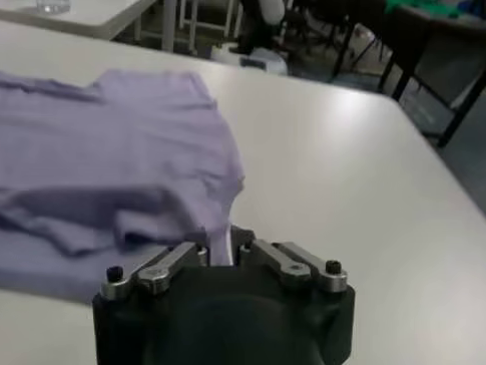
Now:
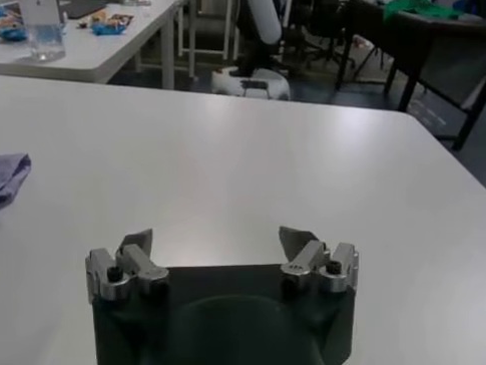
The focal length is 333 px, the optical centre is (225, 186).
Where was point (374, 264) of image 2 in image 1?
[340, 218]
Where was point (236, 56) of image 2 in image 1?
[237, 34]
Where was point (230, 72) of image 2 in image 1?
[230, 48]
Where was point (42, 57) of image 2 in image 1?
[47, 9]
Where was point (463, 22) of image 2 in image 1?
[462, 22]
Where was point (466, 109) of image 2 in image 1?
[454, 109]
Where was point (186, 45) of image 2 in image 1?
[188, 16]
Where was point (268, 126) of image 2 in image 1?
[261, 97]
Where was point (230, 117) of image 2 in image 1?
[227, 85]
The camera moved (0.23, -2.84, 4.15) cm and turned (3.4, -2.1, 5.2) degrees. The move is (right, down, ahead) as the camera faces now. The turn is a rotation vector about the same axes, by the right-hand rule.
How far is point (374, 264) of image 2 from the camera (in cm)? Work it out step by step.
Same point in image 1: (340, 218)
Lens distortion: small
With the camera's turn undone = (340, 218) rotated by (-3.4, 2.1, -5.2) degrees = (358, 227)
Disparity in y = 227 - 264 = -37 px
Pixels from centre = 227 - 186 = 41 px
Depth = (focal length * move down - pixels from centre * move ahead) / disparity = (333 * (-2.84) - 41 * 4.15) / (-37) = (-945.72 - 170.15) / (-37) = -1115.87 / (-37) = 30.2 cm
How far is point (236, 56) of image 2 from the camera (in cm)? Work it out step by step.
Same point in image 1: (237, 34)
Lens distortion: small
With the camera's turn undone = (237, 34) rotated by (-3.4, 2.1, -5.2) degrees = (236, 56)
Disparity in x = 236 - 236 = 0 px, too small to triangulate
Depth by eye: about 361.0 cm
